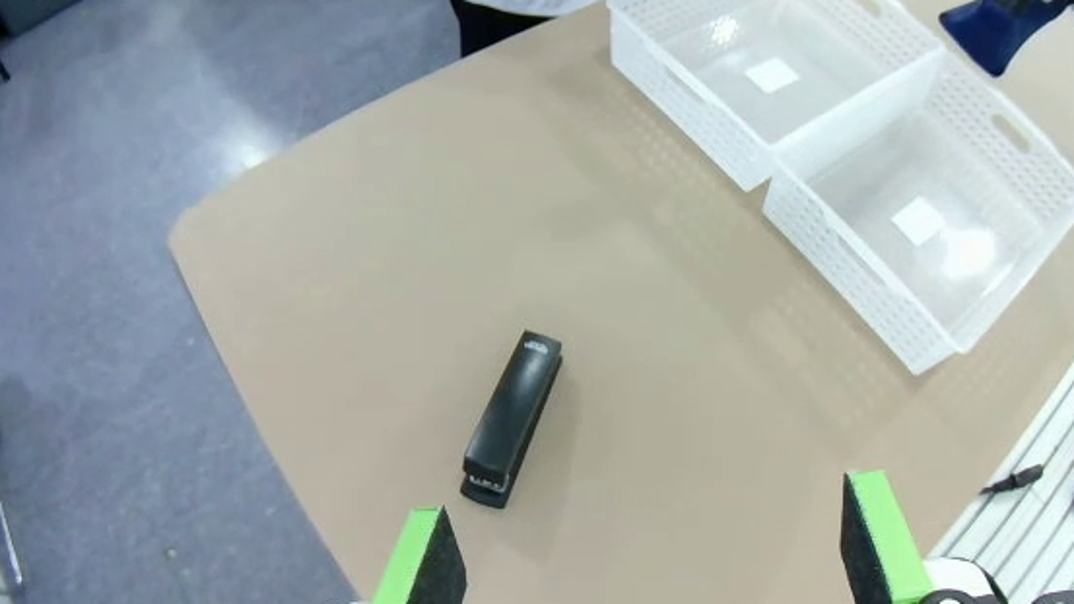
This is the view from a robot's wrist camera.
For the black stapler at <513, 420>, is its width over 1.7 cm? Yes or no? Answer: Yes
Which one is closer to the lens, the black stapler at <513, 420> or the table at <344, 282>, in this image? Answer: It looks like the black stapler is nearer.
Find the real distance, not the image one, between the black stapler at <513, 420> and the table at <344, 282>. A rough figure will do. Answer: The distance is about 19 cm.
